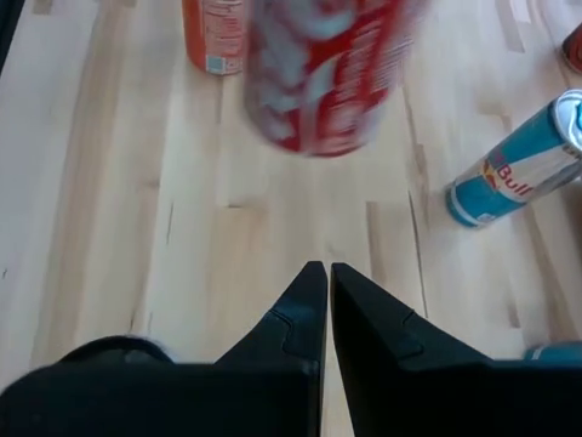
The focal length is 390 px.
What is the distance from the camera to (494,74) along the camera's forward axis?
1.439 ft

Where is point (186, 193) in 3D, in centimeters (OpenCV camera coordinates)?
(-8.6, -2.1, 32.5)

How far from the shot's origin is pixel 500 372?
0.112 ft

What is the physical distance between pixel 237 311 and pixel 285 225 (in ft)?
0.263

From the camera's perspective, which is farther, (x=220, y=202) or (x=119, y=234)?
(x=220, y=202)

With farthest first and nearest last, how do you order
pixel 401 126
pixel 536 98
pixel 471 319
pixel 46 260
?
pixel 536 98 → pixel 401 126 → pixel 471 319 → pixel 46 260

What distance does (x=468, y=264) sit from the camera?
13.64 inches

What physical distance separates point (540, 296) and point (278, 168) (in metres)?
0.261

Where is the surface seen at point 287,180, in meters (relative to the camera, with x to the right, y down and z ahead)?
(-0.003, -0.034, 0.345)

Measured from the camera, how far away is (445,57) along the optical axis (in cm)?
43.4

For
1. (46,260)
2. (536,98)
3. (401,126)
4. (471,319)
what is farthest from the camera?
(536,98)

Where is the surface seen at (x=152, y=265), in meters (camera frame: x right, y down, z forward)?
(-0.105, 0.035, 0.300)

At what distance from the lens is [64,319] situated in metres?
0.276

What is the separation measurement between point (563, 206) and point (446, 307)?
177mm

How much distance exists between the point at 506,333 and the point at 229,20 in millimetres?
344

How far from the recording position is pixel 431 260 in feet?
1.121

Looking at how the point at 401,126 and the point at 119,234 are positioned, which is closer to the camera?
the point at 119,234

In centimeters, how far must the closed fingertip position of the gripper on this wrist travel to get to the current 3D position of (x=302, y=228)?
22.3

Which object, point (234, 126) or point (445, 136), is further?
point (445, 136)

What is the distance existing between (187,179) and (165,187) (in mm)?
19

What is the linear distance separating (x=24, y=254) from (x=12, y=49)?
190 mm

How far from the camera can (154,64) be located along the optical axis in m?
0.364

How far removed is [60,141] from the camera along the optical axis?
321 millimetres

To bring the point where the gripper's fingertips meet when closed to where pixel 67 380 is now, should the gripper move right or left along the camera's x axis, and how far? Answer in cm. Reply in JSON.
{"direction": "left", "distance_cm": 3.2}

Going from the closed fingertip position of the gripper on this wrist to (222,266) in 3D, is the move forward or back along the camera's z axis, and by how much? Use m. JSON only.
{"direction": "forward", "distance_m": 0.200}

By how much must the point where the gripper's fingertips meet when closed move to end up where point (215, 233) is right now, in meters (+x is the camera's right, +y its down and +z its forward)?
(-0.073, -0.006, 0.208)

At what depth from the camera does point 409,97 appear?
404 millimetres
